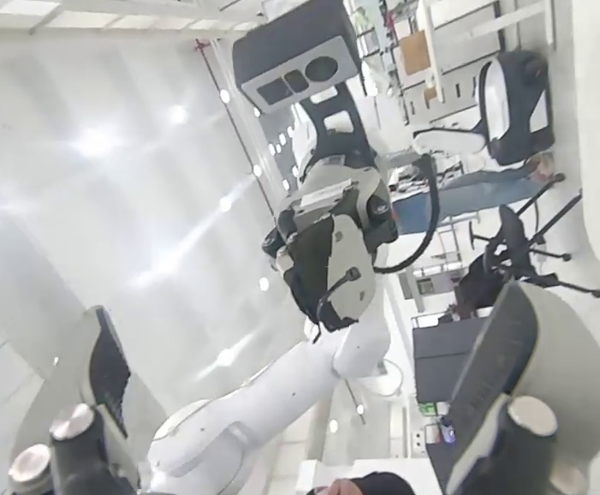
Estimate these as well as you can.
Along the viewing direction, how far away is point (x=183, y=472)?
about 479 millimeters
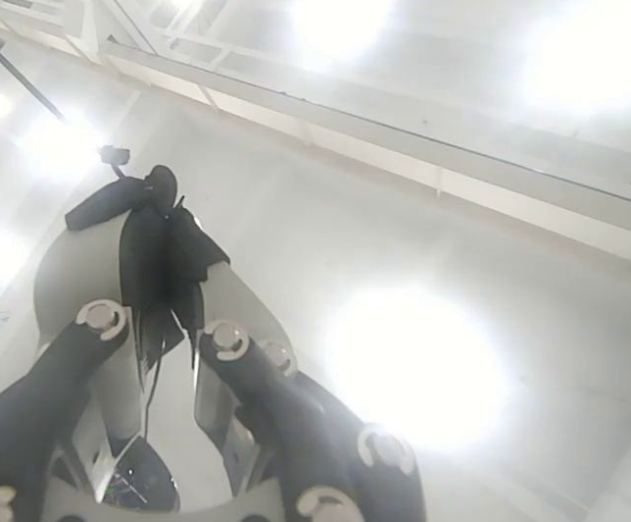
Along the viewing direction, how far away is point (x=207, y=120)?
about 3529 millimeters
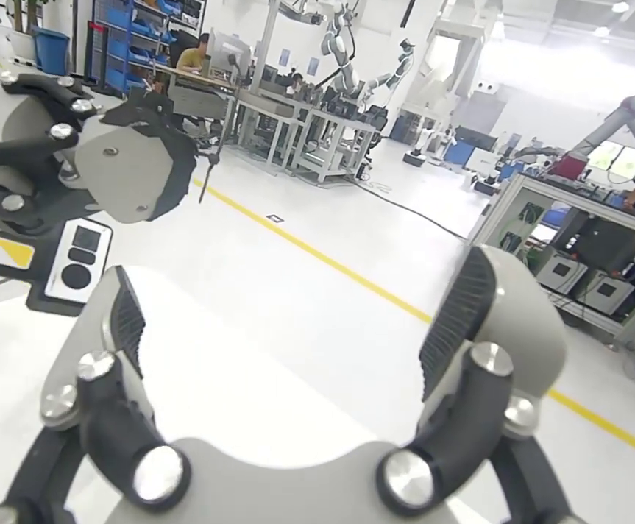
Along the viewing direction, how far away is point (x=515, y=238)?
about 2898 millimeters
